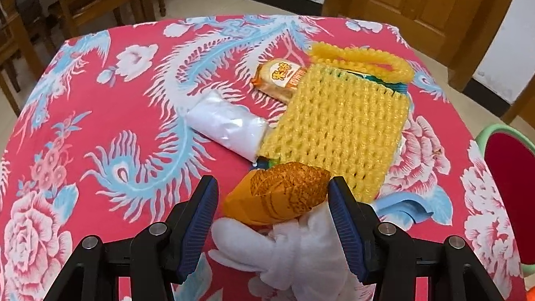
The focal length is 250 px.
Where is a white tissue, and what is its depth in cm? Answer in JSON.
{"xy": [305, 259], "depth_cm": 11.0}
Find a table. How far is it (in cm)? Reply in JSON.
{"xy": [94, 100], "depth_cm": 21.8}
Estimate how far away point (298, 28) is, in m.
0.33
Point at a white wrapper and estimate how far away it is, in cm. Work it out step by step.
Position in the image: (227, 124)
Opposite edges: (217, 142), (238, 105)
Size in pixels = √((238 - 217)² + (142 - 105)²) = 43 px
Physical size ≈ 3.3 cm
Depth = focal length · physical size / size in pixels = 250 · 3.3 / 43 = 19.2 cm
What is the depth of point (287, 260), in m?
0.11
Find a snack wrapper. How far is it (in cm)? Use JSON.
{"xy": [281, 80], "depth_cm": 22.4}
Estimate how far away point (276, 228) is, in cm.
12.3
